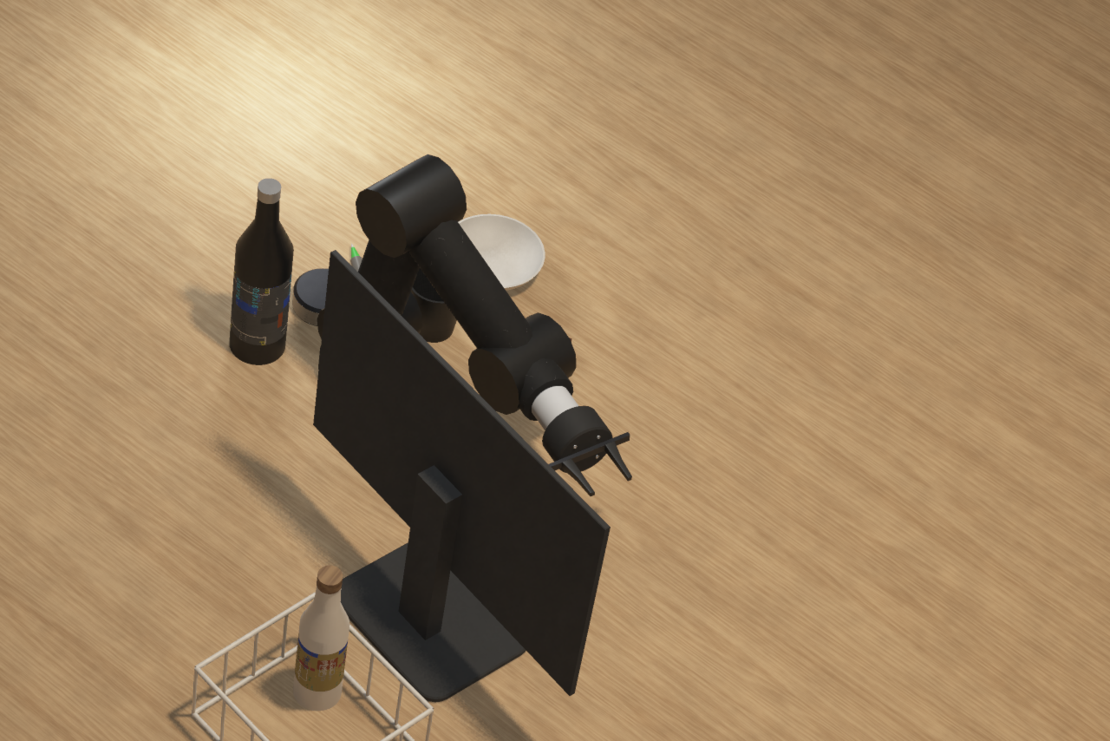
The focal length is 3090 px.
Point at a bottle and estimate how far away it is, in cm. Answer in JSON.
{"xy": [262, 283], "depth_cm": 404.3}
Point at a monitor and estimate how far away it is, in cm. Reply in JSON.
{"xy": [460, 503], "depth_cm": 370.1}
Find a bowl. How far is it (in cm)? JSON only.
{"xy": [506, 247], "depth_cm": 435.9}
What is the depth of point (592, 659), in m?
3.900
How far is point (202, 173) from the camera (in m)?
4.392
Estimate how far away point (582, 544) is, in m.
3.515
